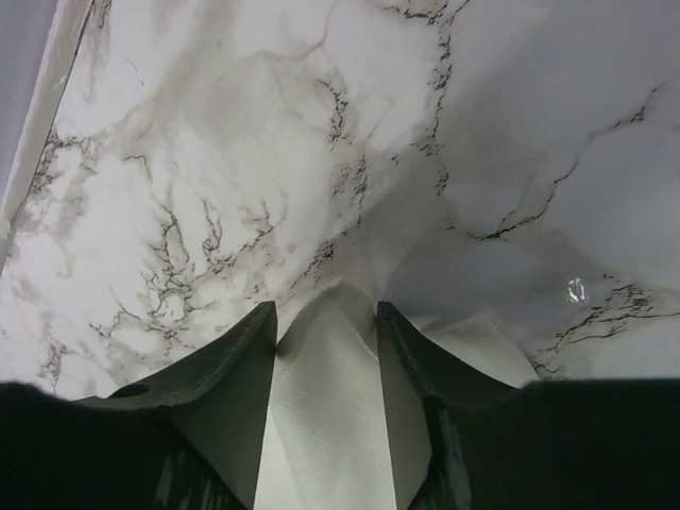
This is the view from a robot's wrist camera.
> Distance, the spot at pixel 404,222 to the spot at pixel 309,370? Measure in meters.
About 0.083 m
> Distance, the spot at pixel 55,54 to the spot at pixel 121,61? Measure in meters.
About 0.044 m
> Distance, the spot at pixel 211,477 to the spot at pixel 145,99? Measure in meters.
About 0.151 m
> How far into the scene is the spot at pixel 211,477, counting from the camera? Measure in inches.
About 2.8 in
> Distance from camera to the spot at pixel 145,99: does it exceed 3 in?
Yes
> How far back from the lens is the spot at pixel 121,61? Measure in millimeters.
About 164 mm
